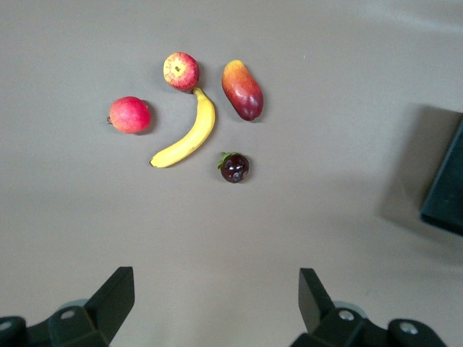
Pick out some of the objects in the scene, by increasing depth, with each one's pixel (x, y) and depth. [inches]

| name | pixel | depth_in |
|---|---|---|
| red apple | [181, 71] | 21.0 |
| red mango | [239, 85] | 21.1 |
| red apple | [128, 114] | 21.7 |
| yellow banana | [203, 125] | 22.3 |
| dark green box | [442, 207] | 22.8 |

